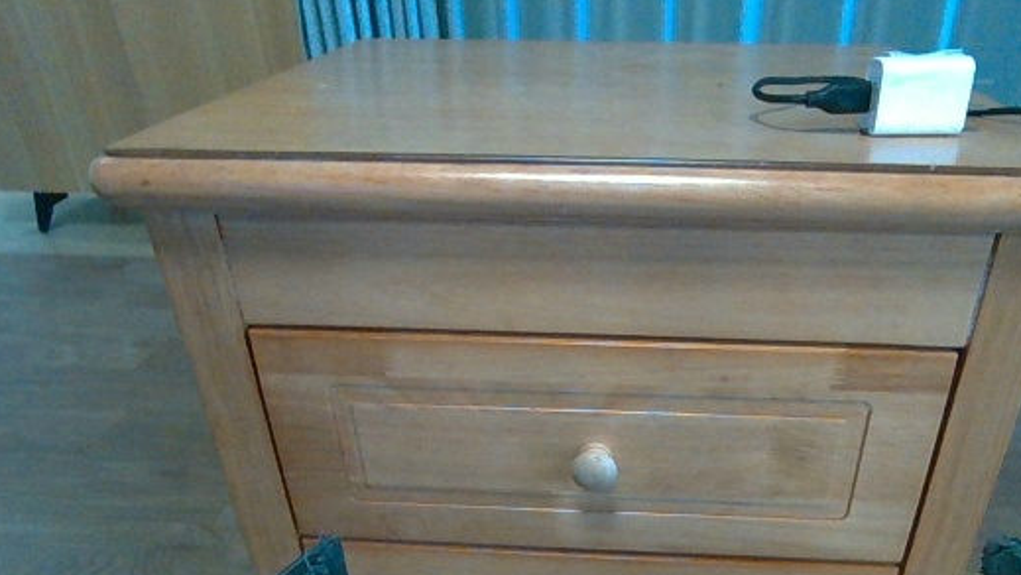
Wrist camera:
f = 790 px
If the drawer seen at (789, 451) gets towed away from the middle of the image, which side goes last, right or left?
left
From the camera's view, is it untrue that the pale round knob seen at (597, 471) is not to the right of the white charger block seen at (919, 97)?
no
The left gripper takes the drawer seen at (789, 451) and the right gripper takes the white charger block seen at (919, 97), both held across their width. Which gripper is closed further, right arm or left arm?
right arm
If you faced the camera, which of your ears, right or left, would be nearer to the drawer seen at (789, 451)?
left
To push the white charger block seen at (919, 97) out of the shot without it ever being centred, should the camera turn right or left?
left
